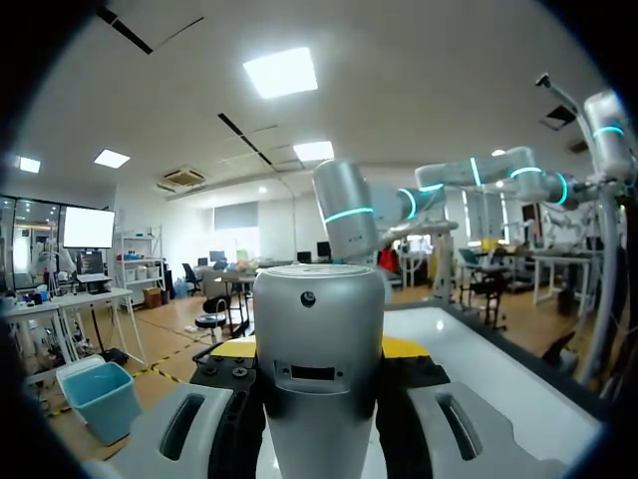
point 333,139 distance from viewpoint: 2.9 m.
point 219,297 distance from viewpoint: 1.6 m.
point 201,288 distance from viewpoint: 4.6 m.
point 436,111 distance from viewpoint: 2.0 m.
